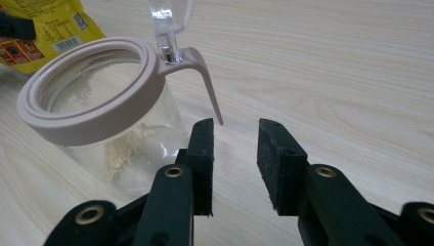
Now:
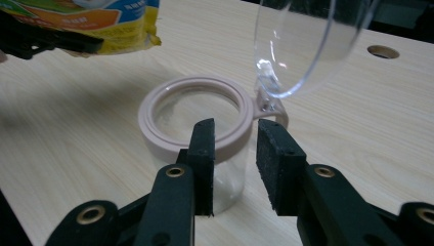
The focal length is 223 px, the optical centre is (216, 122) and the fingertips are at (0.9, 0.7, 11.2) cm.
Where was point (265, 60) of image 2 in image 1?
[166, 10]
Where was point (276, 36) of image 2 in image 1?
out of view
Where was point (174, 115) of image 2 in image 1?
[93, 91]
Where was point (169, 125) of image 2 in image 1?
[89, 104]
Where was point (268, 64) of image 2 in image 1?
[169, 13]
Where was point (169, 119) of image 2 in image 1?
[87, 97]
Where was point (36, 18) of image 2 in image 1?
out of view
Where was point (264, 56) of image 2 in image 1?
[163, 5]
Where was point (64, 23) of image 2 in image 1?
out of view
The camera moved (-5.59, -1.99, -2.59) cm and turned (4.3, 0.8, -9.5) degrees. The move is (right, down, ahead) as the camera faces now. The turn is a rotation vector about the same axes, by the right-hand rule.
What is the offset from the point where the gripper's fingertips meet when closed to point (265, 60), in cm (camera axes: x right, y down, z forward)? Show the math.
Match in image 1: (166, 10)
Lens distortion: small
Corrected for the turn = (166, 10) rotated by (-4.3, -0.8, 9.5) degrees = (182, 23)
Parallax in x = 182 - 265 = -83 px
Pixels from centre = 182 - 216 = -34 px
Depth = (focal length · move right - pixels from centre · move ahead) / parallax = (223 · (-5.59) - (-34) · (-2.59)) / (-83) = (-1246.57 - 88.06) / (-83) = -1334.63 / (-83) = 16.1 cm
Right of the camera = (x - centre x) · depth / focal length = (265 - 216) · 16.1 / 223 = 3.5 cm
Down from the camera = (y - centre y) · depth / focal length = (60 - 122) · 16.1 / 223 = -4.5 cm
From the fingertips = (right, down, depth) - fingertips = (3.5, -4.5, 16.1) - (0.9, 0.7, 11.2) = (2.6, -5.2, 4.9) cm
If I closed now, would that point be between the fingertips? no
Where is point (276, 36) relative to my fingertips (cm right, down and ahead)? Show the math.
Match in image 1: out of view, so can't triangulate
Estimated depth ≈ 15.4 cm
Right of the camera = (x - centre x) · depth / focal length = (276 - 216) · 15.4 / 223 = 4.1 cm
Down from the camera = (y - centre y) · depth / focal length = (36 - 122) · 15.4 / 223 = -5.9 cm
From the fingertips = (right, down, depth) - fingertips = (4.1, -5.9, 15.4) - (0.9, 0.7, 11.2) = (3.2, -6.6, 4.2) cm
If I closed now, would that point be between the fingertips? no
